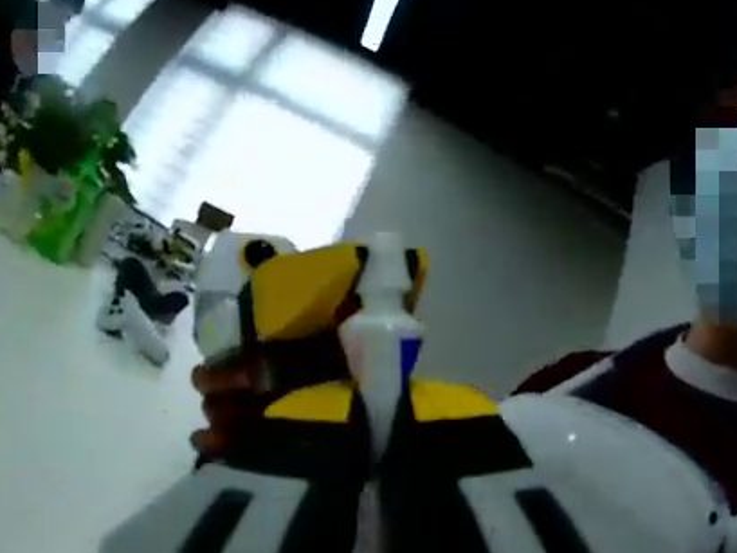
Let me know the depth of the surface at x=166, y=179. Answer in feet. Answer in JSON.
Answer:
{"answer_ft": 7.2}
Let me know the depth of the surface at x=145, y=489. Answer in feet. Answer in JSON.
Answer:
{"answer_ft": 0.7}
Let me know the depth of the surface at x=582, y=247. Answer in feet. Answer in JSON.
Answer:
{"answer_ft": 9.0}
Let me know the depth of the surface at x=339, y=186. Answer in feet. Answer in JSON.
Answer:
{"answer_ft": 8.0}
